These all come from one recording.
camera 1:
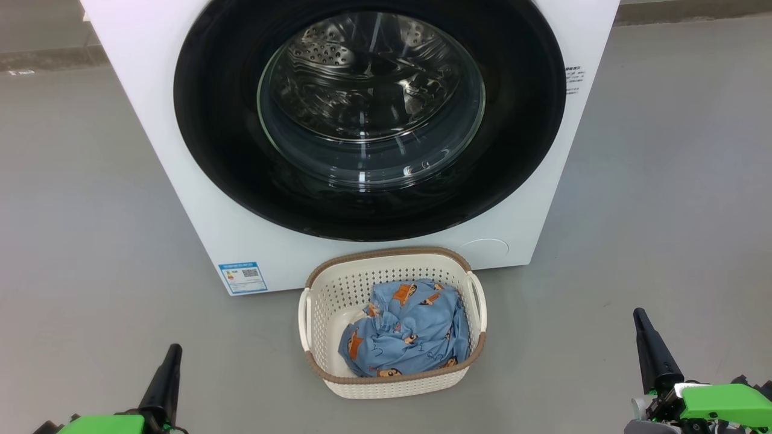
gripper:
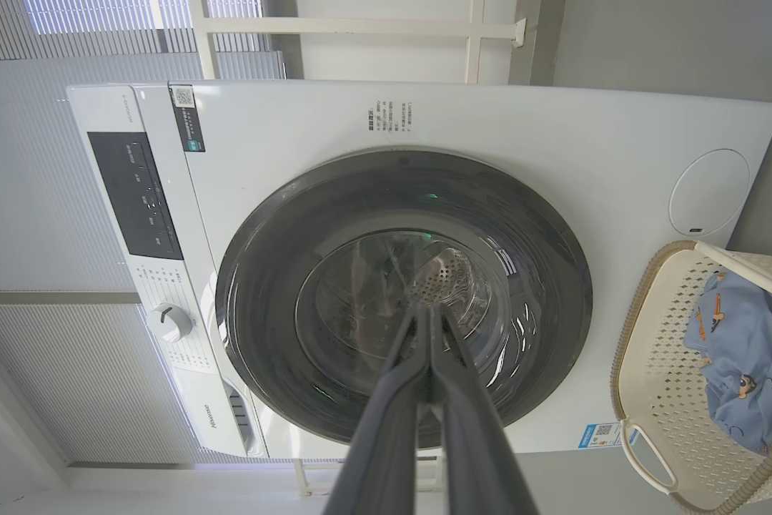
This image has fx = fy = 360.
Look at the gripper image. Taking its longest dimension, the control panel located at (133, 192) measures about 0.15 metres.
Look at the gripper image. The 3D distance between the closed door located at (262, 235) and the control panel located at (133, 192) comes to 0.16 metres.
